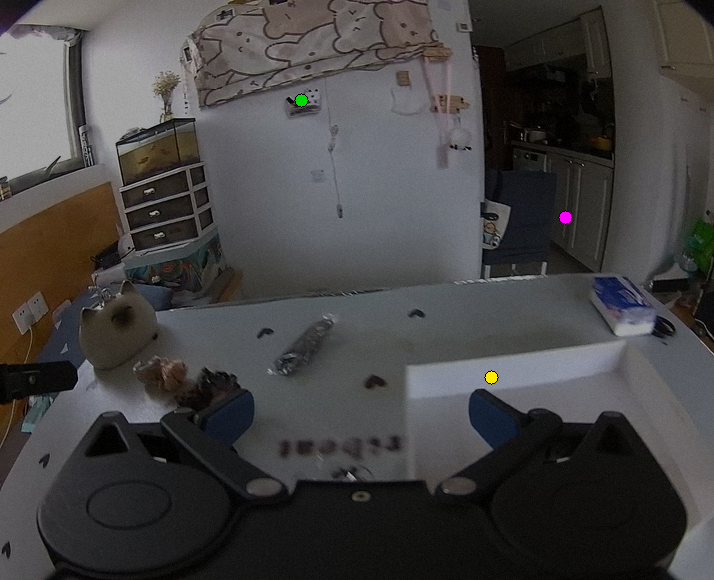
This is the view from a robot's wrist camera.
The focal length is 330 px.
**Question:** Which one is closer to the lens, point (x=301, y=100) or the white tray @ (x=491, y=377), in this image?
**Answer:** the white tray @ (x=491, y=377)

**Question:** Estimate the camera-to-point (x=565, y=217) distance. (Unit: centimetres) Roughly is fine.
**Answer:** 221 centimeters

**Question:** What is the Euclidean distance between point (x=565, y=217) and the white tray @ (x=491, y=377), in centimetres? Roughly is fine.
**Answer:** 246 centimeters

